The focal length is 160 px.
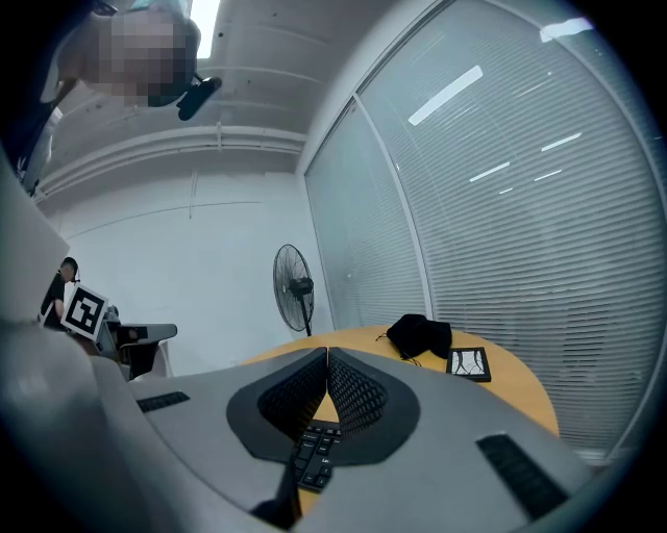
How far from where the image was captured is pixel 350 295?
1197 millimetres

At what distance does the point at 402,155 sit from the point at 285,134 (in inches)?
50.08

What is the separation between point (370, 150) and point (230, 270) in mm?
1389

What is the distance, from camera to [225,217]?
49.22 inches

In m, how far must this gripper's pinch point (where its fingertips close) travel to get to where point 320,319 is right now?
1.460

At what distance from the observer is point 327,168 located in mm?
1139

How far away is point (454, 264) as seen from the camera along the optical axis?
526 millimetres

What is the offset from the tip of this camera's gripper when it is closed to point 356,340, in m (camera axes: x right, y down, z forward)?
(0.102, 0.268, 0.558)

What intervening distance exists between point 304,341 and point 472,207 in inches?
35.98

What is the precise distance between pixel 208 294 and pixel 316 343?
3.511 feet

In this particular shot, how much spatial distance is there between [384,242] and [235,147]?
1593mm

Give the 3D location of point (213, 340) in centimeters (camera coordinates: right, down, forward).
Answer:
(-104.1, 60.9, 106.6)

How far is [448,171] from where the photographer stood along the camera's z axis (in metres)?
0.461

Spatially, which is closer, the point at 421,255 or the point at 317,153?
the point at 421,255

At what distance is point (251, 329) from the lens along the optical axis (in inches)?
48.79

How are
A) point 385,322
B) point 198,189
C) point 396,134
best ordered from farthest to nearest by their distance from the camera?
point 198,189
point 385,322
point 396,134

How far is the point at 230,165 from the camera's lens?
4.289 feet

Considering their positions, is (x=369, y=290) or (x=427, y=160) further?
(x=369, y=290)

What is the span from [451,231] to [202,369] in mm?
1937

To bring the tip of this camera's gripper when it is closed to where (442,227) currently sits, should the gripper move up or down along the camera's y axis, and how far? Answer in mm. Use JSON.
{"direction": "up", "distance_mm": 220}

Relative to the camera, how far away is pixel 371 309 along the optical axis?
101.4 cm

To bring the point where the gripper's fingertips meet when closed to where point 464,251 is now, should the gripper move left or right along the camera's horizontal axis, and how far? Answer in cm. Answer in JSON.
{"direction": "right", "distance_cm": 48.1}

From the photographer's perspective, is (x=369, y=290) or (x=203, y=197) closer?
(x=369, y=290)

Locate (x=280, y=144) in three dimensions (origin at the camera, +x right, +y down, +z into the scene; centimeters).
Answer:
(-55.7, -127.4, 130.0)

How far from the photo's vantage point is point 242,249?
1.297 m

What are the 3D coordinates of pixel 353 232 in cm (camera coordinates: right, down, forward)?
(12.1, -24.6, 103.2)

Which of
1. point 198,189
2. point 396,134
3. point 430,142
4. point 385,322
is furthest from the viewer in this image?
point 198,189
